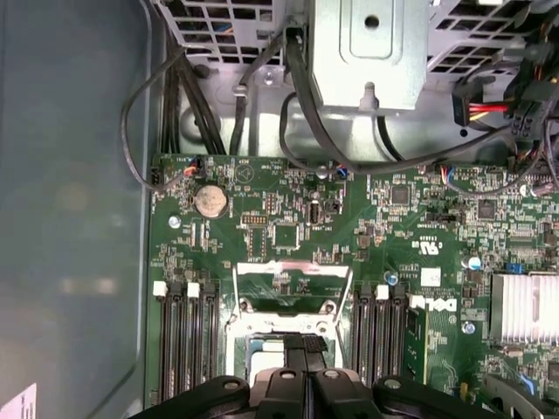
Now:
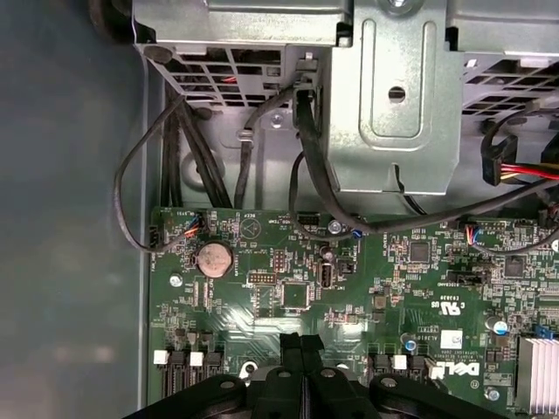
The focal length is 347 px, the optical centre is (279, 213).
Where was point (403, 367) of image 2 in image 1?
[386, 296]
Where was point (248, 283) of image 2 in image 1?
[242, 224]
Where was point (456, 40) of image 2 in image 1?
out of view
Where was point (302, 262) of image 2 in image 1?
[292, 204]
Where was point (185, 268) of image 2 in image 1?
[183, 210]
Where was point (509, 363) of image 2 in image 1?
[484, 299]
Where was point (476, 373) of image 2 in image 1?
[454, 308]
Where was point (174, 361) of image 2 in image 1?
[172, 292]
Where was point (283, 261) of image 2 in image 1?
[274, 203]
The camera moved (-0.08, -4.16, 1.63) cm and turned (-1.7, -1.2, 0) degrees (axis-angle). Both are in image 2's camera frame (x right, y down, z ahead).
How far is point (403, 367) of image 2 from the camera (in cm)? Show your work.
In image 1: (386, 296)
Lens distortion: small
Without the rotation = (386, 296) rotated by (1.7, 1.2, 0) degrees = (393, 286)
Shift in y = 286 − 367 = -81 px
Pixels from centre = 286 − 213 = 73 px
Depth = (focal length × move down − pixels from centre × move ahead) ÷ shift = (347 × (-4.16) − 73 × 1.63) ÷ (-81) = (-1443.52 − 118.99) ÷ (-81) = -1562.51 ÷ (-81) = 19.3 cm
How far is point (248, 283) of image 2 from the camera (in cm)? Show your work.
In image 1: (242, 224)
Lens distortion: small
Without the rotation = (242, 224) rotated by (1.7, 1.2, 0) degrees = (249, 214)
Shift in y = 214 − 283 = -69 px
Pixels from centre = 214 − 213 = 1 px
Depth = (focal length × move down − pixels from centre × move ahead) ÷ shift = (347 × (-4.16) − 1 × 1.63) ÷ (-69) = (-1443.52 − 1.63) ÷ (-69) = -1445.15 ÷ (-69) = 20.9 cm
